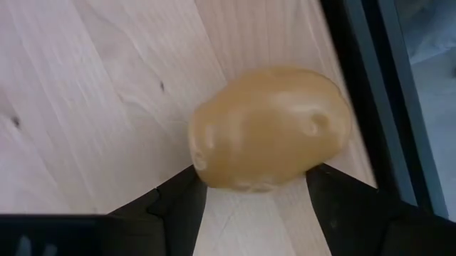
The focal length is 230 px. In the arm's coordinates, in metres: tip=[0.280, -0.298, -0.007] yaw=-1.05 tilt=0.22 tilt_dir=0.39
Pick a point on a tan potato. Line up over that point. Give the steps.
Tan potato: pixel (271, 128)
Spot straight below the gripper: (251, 170)
Offset right in the picture ≈ 0.004 m
Offset up in the picture ≈ 0.023 m
Picture right, in the arm's axes = (cos(yaw), sin(yaw)) = (cos(-1.05), sin(-1.05)) = (0.498, -0.867)
Picture up, in the arm's axes = (-sin(yaw), cos(yaw)) = (0.867, 0.498)
Move = offset right × picture right + offset up × picture up = 0.004 × (0.498, -0.867) + 0.023 × (0.867, 0.498) = (0.022, 0.008) m
Target = tip + move = (0.280, -0.298) + (0.022, 0.008) = (0.302, -0.290) m
Distance to move = √(0.022² + 0.008²) = 0.023 m
Lined up before moving (within 0.02 m)? 0.023 ≥ 0.02, so no
